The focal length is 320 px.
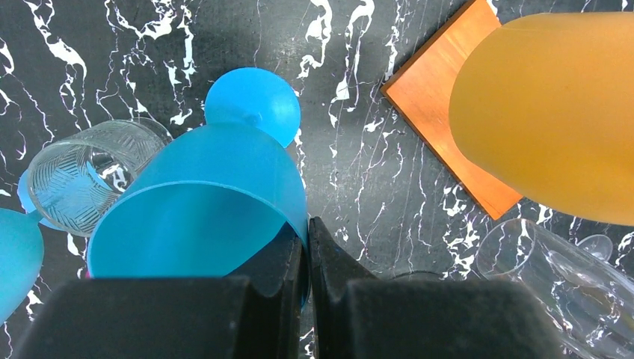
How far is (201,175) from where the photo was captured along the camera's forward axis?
0.101 meters

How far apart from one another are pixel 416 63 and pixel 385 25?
0.047 metres

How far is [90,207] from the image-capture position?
0.770ft

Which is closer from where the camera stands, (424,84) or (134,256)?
(134,256)

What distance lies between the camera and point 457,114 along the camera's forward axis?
0.532 ft

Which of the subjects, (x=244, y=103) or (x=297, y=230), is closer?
(x=297, y=230)

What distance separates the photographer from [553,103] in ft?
0.362

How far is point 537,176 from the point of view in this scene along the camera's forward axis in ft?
0.401

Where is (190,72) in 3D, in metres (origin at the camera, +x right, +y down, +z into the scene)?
(-0.110, -0.100, 0.292)

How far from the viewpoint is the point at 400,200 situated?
1.223 ft

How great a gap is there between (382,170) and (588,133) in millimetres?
256

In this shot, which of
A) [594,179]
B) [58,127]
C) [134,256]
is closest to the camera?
[594,179]

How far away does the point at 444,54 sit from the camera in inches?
11.86

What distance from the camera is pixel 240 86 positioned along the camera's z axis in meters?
0.253

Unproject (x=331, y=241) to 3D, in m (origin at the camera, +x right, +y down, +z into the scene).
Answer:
(0.007, 0.020, 0.109)

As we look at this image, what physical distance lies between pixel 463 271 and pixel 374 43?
1.022 feet

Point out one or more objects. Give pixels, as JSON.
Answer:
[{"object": "clear tumbler", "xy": [82, 180]}, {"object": "blue wine glass", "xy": [202, 203]}]

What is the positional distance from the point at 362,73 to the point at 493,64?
0.615 feet
